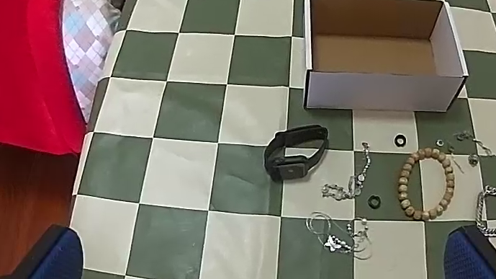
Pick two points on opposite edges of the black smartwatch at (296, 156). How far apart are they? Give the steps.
Physical size ≈ 5.6 cm
Edges: (291, 128), (301, 178)
Size in pixels = √((301 - 291)² + (178 - 128)²) = 51 px
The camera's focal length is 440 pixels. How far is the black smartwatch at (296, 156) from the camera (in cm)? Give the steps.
Distance from the camera = focal length · physical size / size in pixels = 440 · 5.6 / 51 = 48.3 cm
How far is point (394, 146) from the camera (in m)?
0.48
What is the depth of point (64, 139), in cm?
71.3
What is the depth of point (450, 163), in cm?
45.9
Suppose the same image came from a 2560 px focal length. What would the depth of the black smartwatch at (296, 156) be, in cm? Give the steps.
Distance from the camera = focal length · physical size / size in pixels = 2560 · 5.6 / 51 = 281.1 cm
